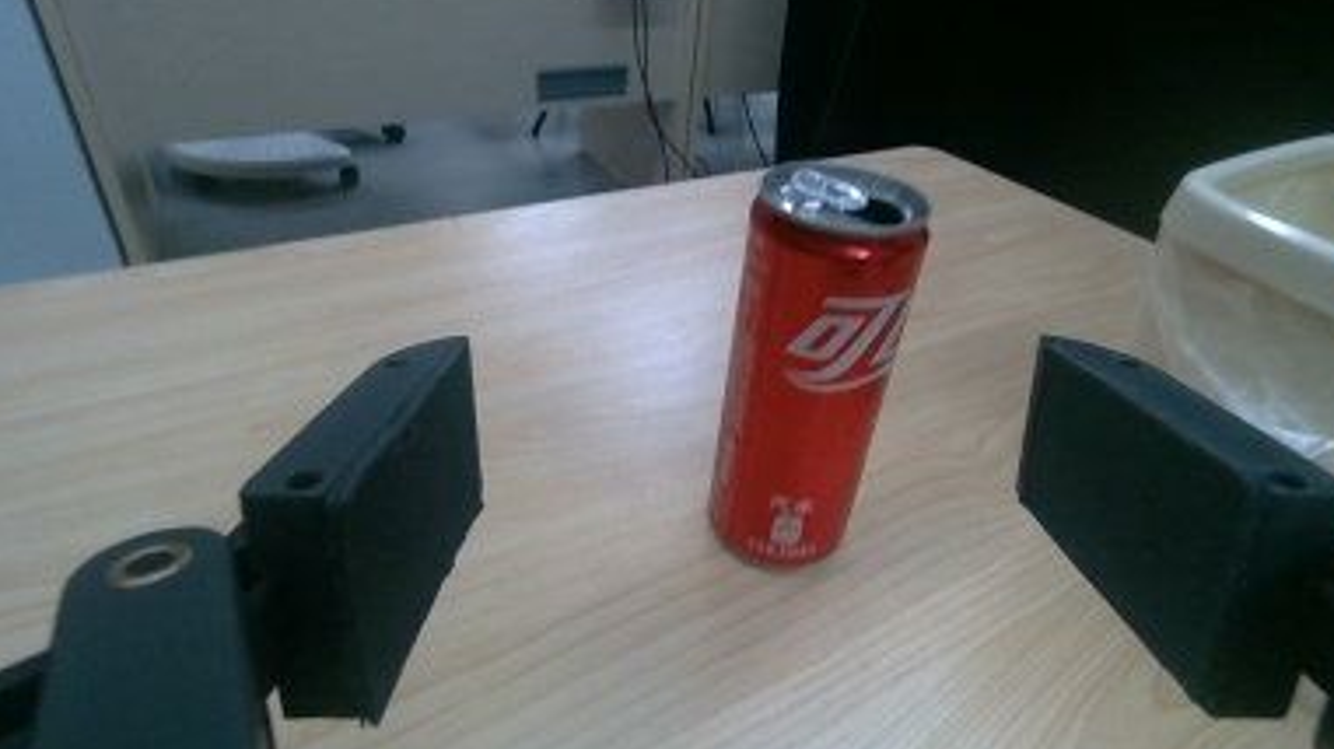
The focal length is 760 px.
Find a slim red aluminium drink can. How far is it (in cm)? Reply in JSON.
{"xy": [814, 379], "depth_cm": 24.2}
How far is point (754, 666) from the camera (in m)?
0.260
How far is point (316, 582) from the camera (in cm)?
6.5
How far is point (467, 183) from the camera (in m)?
2.082
